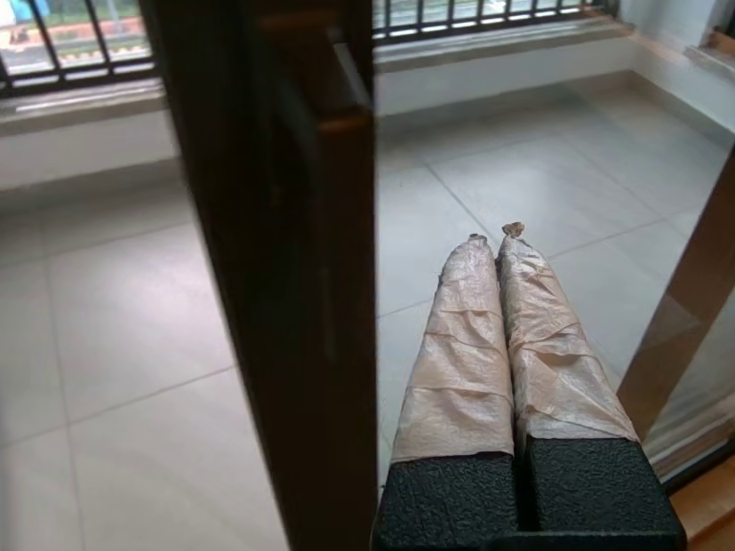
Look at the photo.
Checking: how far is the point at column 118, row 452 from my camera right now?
approximately 131.3 cm

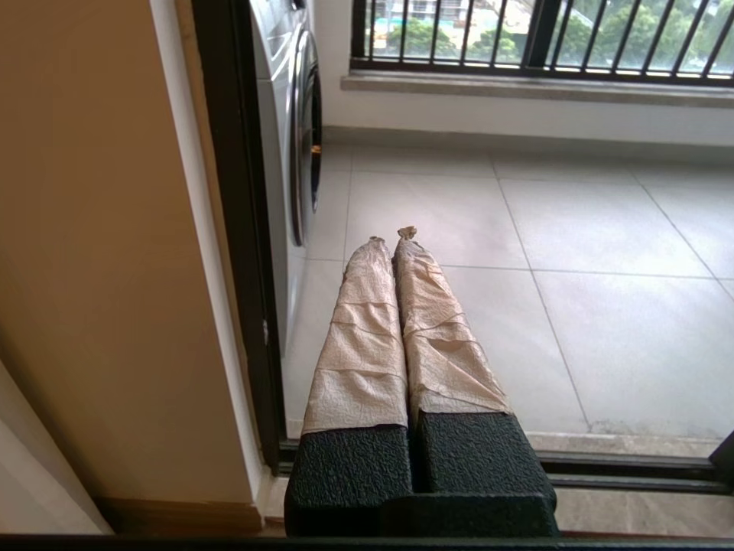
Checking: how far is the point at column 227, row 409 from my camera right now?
approximately 77.7 cm

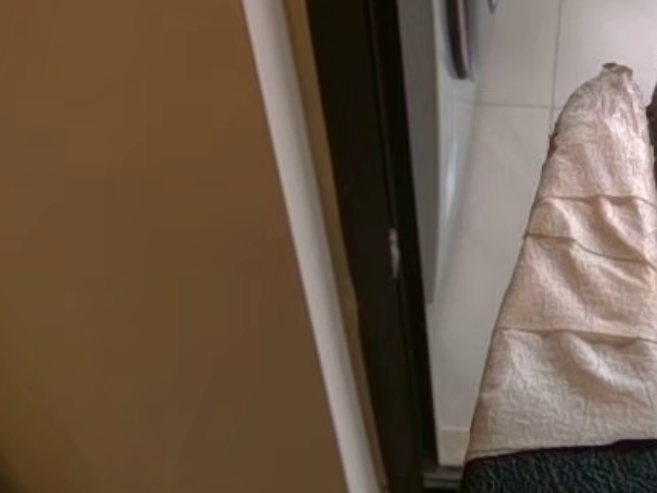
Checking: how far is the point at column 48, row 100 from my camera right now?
approximately 65.7 cm

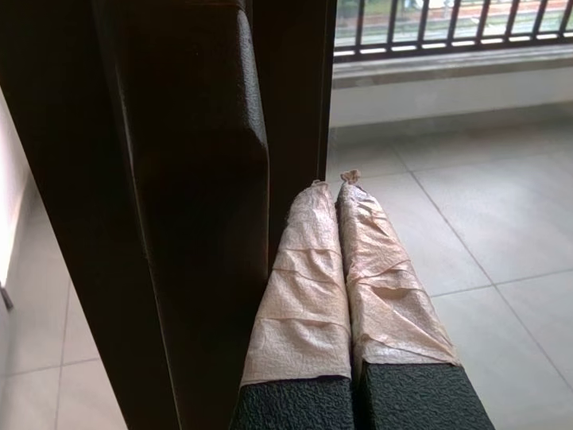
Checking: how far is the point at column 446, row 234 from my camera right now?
approximately 171.7 cm

